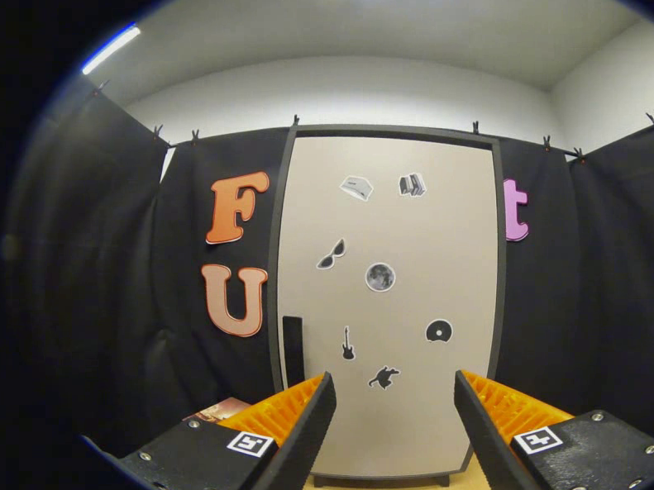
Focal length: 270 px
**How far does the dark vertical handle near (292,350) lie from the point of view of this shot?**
approx. 14.6 in

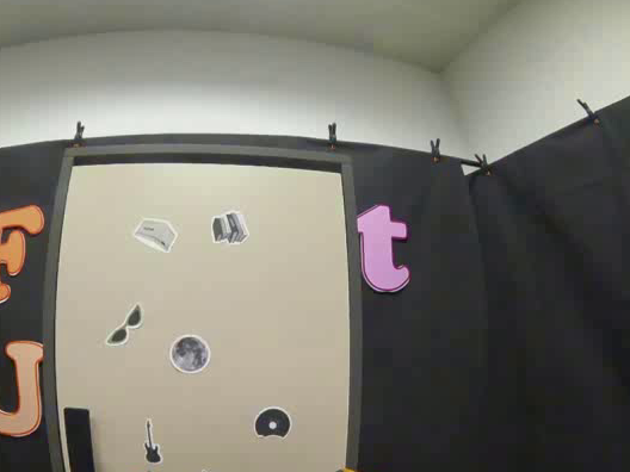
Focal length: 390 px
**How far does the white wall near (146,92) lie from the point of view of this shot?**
approx. 55.9 in

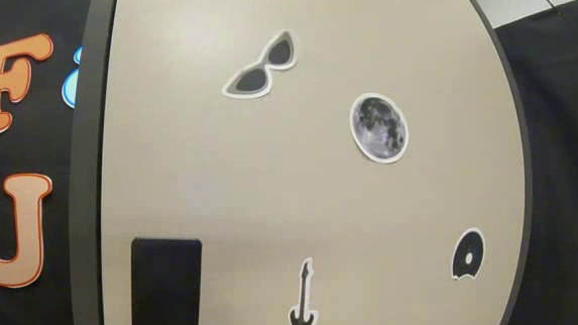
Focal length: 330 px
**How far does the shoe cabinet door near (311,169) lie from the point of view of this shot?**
approx. 7.1 in

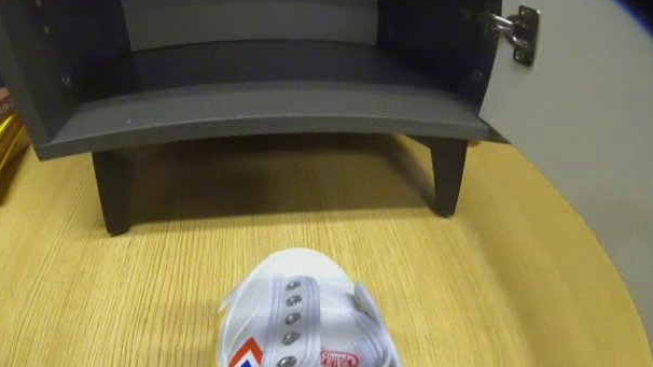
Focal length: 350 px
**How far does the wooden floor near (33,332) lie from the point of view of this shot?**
approx. 7.1 in

